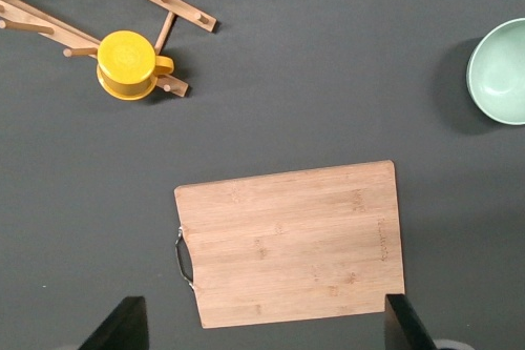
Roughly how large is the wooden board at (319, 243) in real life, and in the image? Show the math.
Actual span ≈ 32.8 cm
Edges: (191, 258), (400, 234)
Span in pixels = √((400 - 191)² + (258 - 234)²) = 210 px
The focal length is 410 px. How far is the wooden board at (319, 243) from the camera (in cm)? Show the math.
Depth = focal length × actual span / span in pixels = 410 × 32.8 / 210 = 64.0 cm
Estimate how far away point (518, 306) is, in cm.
64.3
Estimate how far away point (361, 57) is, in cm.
58.1
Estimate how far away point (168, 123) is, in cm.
61.2
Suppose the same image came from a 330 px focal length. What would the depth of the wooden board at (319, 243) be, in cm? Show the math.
Depth = focal length × actual span / span in pixels = 330 × 32.8 / 210 = 51.5 cm
